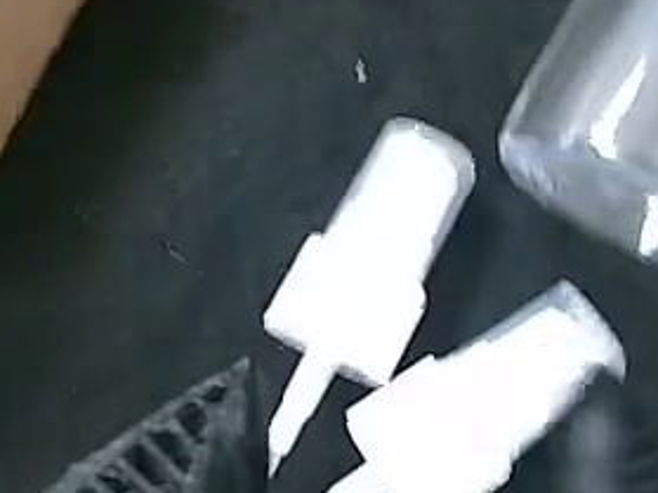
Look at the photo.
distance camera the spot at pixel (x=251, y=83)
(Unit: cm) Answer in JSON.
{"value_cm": 20.3}
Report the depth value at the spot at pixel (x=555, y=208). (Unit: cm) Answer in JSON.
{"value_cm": 18.1}
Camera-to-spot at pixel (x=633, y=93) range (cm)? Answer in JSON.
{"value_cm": 15.4}
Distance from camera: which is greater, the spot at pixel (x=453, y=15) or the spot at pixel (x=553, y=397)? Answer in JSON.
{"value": "spot at pixel (x=453, y=15)"}
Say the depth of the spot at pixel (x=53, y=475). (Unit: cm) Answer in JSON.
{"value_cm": 19.6}
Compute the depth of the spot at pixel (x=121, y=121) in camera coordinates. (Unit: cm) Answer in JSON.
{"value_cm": 20.9}
